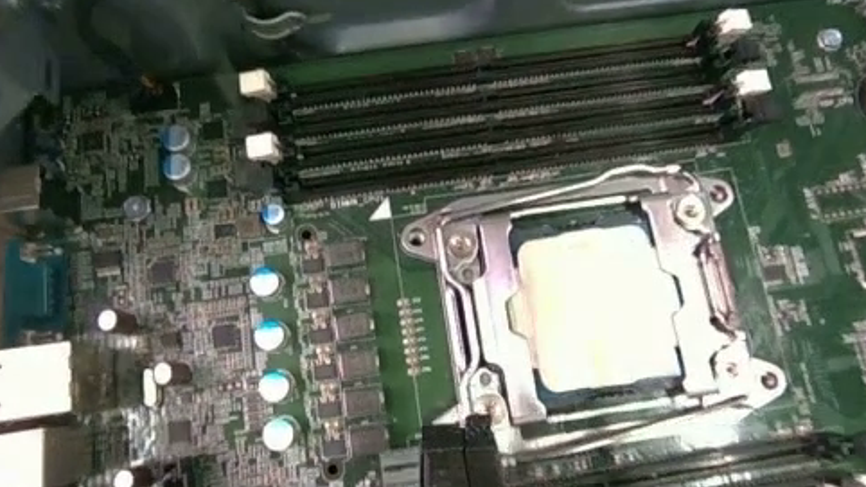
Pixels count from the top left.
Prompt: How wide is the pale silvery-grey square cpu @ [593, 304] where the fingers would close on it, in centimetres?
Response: 4.8

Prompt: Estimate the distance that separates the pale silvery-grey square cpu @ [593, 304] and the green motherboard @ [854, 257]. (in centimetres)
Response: 8.5

